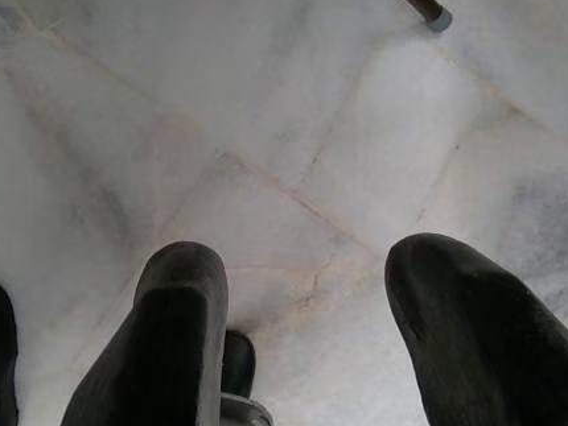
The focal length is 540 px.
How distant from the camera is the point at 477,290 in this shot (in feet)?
0.257

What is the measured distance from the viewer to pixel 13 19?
2.178 ft

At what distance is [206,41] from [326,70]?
15.5cm

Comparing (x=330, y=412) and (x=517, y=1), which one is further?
(x=517, y=1)

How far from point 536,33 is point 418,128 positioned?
0.198 m

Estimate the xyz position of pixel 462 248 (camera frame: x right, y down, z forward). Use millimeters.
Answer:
(30, 6, 93)

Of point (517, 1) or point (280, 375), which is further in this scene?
point (517, 1)

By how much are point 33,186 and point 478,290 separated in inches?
25.94

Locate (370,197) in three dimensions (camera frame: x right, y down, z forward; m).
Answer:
(0.105, -0.018, 0.675)

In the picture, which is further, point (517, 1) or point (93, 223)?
point (517, 1)

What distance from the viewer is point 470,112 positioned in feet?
2.294

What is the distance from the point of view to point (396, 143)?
0.686 m

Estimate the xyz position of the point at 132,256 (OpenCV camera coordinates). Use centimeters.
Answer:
(-18.6, 5.4, 64.2)

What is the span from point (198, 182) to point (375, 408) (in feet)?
1.146

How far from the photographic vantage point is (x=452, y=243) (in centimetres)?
9.7

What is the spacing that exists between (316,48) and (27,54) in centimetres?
36.5

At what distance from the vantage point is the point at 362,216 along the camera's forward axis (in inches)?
26.41

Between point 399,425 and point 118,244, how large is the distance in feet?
1.334

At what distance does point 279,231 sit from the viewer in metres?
0.660

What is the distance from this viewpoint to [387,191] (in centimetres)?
67.7

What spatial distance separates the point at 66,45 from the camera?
0.665 m
